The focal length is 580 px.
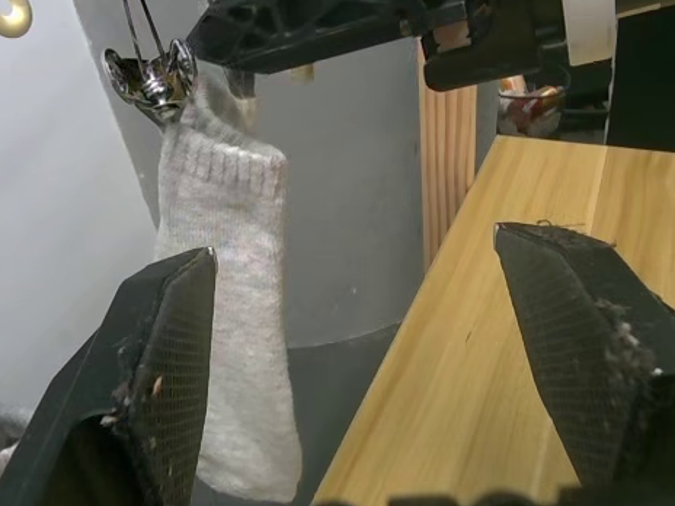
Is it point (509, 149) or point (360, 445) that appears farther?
point (509, 149)

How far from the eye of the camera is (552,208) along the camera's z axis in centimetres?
45.1

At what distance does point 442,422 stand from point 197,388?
0.237 m

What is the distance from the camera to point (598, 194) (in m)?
0.459

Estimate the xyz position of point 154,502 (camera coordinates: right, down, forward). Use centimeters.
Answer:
(-2.2, 3.0, 7.0)

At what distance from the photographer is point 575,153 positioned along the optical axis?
51.2 centimetres

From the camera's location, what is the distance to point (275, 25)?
152mm

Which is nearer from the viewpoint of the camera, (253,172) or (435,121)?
(253,172)

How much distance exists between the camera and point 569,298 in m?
0.079

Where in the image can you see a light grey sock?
[224, 240]

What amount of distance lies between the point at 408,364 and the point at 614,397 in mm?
273

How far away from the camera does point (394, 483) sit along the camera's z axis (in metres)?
0.281

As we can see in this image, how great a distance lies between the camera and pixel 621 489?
7.2cm

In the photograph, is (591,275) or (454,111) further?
(454,111)

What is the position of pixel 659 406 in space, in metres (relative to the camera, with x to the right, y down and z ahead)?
(0.036, 0.017, 0.066)

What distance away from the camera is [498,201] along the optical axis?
46.6 cm

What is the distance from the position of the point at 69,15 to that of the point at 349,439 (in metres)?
0.827

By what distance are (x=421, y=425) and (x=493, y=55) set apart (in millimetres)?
212
